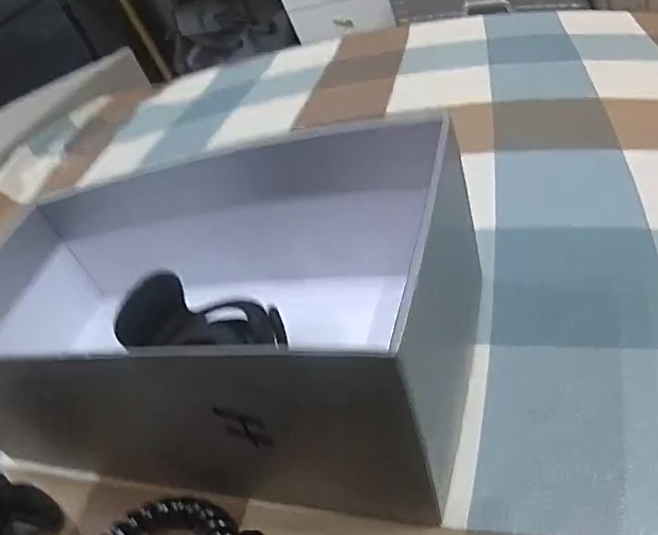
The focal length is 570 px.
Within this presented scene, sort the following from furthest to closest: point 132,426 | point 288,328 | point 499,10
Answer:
point 499,10
point 288,328
point 132,426

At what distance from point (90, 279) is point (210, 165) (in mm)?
101

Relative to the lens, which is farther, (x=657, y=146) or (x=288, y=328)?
(x=657, y=146)

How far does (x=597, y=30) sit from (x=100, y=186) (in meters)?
0.378

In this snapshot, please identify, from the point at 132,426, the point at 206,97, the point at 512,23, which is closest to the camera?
the point at 132,426

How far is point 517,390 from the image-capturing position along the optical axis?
0.526 ft

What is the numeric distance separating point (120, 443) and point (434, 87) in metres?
0.294

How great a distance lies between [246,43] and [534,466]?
1.972 m

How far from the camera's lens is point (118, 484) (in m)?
0.173

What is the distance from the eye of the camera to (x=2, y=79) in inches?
76.68

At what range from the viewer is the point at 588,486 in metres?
0.130

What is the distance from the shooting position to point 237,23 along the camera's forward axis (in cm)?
189.0

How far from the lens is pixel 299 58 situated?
0.491 meters

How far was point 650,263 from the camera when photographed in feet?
0.609

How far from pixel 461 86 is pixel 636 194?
6.16 inches

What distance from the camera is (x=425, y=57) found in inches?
15.87

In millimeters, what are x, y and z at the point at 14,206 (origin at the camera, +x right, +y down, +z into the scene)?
(-273, -69, 453)

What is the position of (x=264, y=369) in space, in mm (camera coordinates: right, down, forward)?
(-12, 20, 108)

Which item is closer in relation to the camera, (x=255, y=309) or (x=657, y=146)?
(x=255, y=309)

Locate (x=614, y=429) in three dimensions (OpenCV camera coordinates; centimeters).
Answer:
(8.2, 3.9, 14.1)

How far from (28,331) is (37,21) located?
2.001 m

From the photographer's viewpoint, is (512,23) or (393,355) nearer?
(393,355)

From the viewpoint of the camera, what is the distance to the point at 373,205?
19.3 cm
